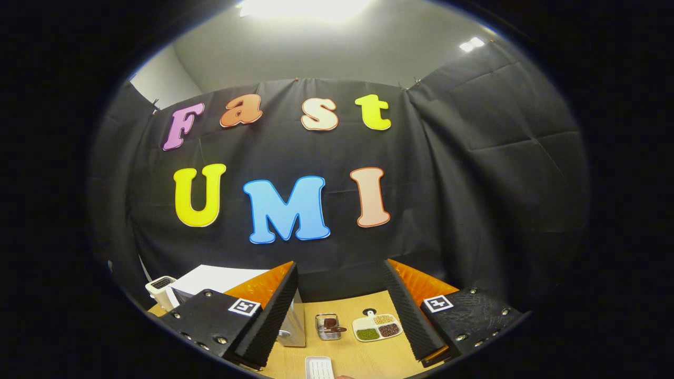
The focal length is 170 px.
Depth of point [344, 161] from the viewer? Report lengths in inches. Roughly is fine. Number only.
31
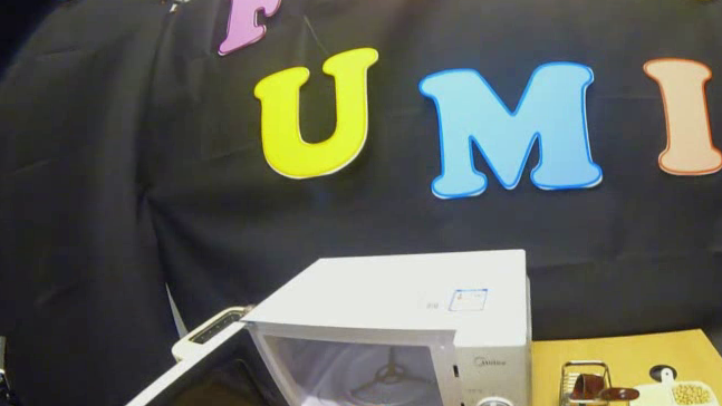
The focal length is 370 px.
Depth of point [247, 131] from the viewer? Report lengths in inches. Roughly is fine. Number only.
34
